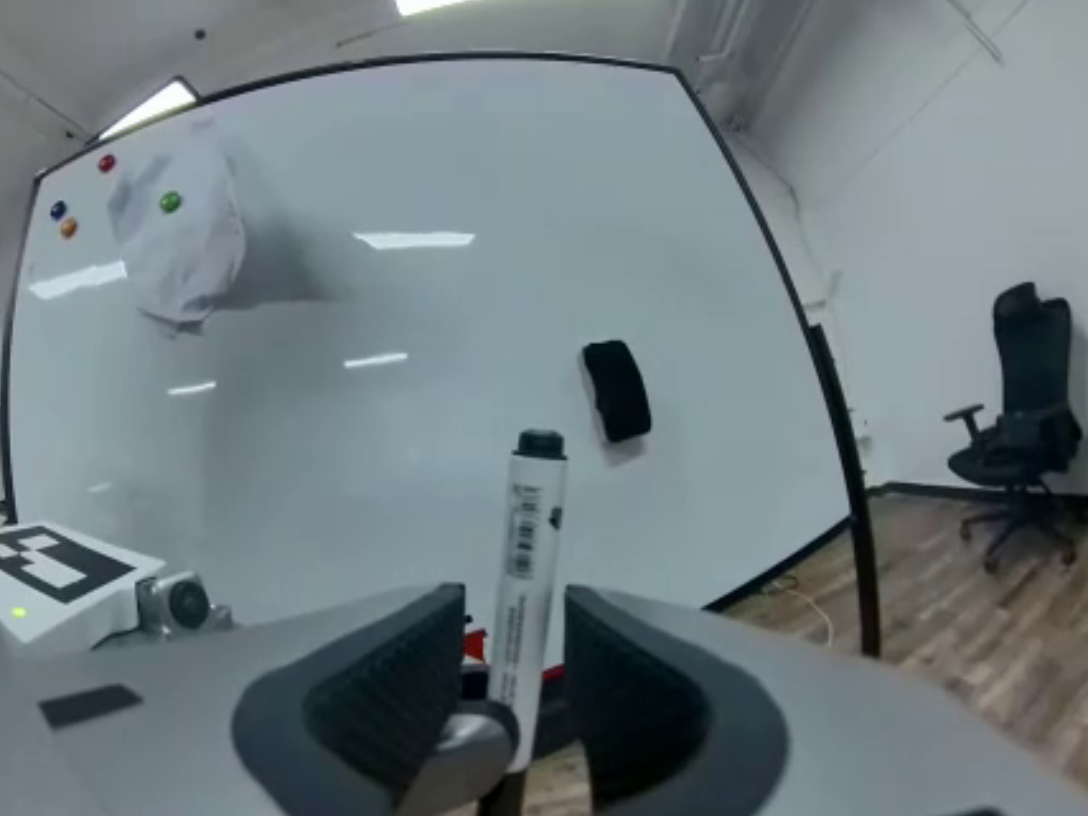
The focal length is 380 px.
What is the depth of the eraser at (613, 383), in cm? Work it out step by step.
True size ~ 11.7 cm
Endpoints: (601, 342), (631, 445)
Size in pixels = sqrt((631 - 601)**2 + (445 - 342)**2) = 107 px
Distance = focal length * true size / size in pixels = 380 * 11.7 / 107 = 41.6 cm
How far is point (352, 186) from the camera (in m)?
0.427
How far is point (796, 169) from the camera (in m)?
2.105
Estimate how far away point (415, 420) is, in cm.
39.4
